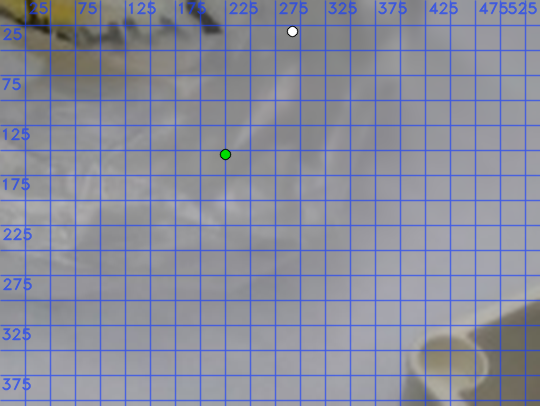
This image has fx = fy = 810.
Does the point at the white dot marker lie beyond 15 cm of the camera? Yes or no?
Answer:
yes
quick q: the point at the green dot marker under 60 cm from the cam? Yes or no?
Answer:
yes
